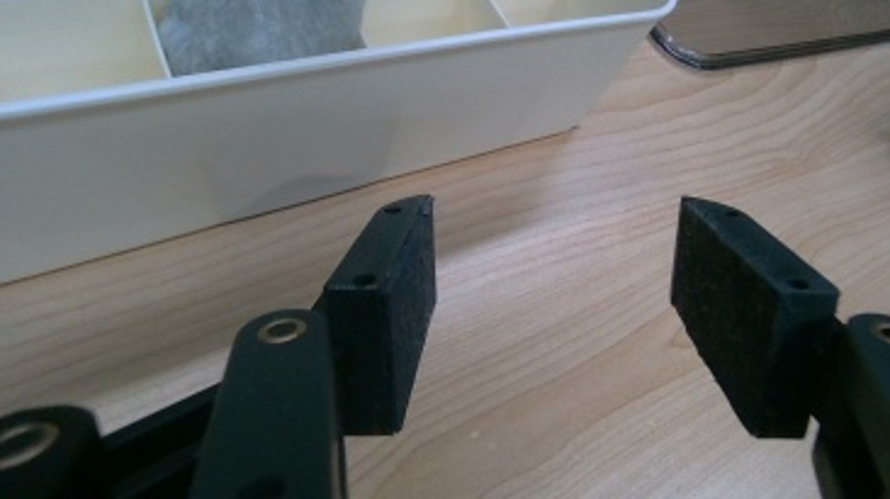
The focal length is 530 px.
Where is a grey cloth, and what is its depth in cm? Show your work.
Position in the image: (241, 20)
Opposite edges: (159, 31), (363, 0)
Size in the image = √((363 - 159)² + (31 - 0)²) = 206 px
Physical size ≈ 6.1 cm
Distance = focal length × physical size / size in the image = 530 × 6.1 / 206 = 15.7 cm
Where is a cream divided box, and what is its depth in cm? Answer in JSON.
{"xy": [142, 154], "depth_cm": 12.9}
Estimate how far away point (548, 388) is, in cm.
18.7
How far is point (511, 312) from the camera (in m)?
0.197
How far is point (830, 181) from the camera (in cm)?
29.6
